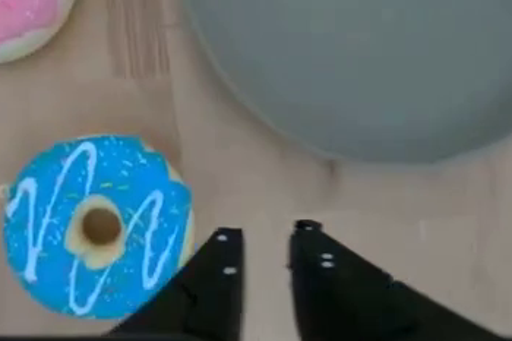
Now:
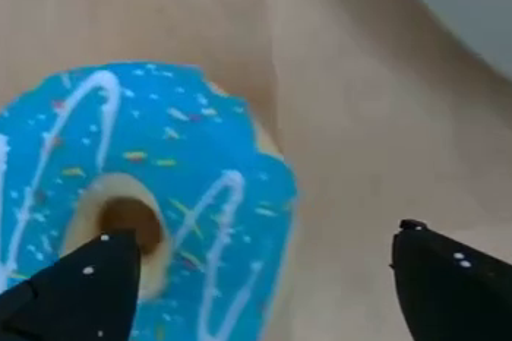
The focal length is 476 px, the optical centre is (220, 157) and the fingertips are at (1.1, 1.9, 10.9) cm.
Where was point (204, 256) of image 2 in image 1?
[143, 236]
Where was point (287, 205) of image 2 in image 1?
[186, 207]
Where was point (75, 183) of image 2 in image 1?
[73, 201]
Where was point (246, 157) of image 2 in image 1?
[164, 183]
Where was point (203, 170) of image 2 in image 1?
[142, 190]
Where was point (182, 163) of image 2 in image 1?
[131, 187]
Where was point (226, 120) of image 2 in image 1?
[152, 165]
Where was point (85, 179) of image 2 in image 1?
[79, 199]
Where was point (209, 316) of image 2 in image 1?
[148, 267]
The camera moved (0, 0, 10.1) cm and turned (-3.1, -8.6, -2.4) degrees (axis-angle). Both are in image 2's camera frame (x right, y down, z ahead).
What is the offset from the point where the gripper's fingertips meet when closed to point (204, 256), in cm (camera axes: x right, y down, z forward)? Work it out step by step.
Match in image 1: (143, 236)
Lens distortion: small
With the camera's turn undone = (143, 236) rotated by (3.1, 8.6, 2.4) degrees = (213, 207)
Shift in y = 207 - 256 = -49 px
Pixels from centre = 207 - 157 = 50 px
Depth = (focal length * move down - pixels from centre * move ahead) / shift = (476 * 0 - 50 * 10.1) / (-49) = (0 - 505) / (-49) = -505 / (-49) = 10.3 cm
Right of the camera = (x - centre x) * depth / focal length = (204 - 220) * 10.3 / 476 = -0.3 cm
Down from the camera = (y - centre y) * depth / focal length = (256 - 157) * 10.3 / 476 = 2.1 cm
Offset = (right, down, depth) - fingertips = (-0.3, 2.1, 10.3) - (1.1, 1.9, 10.9) = (-1.4, 0.2, -0.6) cm
Between the fingers? yes
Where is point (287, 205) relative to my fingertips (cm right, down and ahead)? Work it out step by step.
Match in image 1: (186, 207)
Lens distortion: small, but the parallax is too slight for a reliable depth
Depth by eye: about 10.3 cm
Right of the camera = (x - centre x) * depth / focal length = (287 - 220) * 10.3 / 476 = 1.4 cm
Down from the camera = (y - centre y) * depth / focal length = (205 - 157) * 10.3 / 476 = 1.0 cm
Offset = (right, down, depth) - fingertips = (1.4, 1.0, 10.3) - (1.1, 1.9, 10.9) = (0.3, -0.9, -0.6) cm
Between the fingers? yes
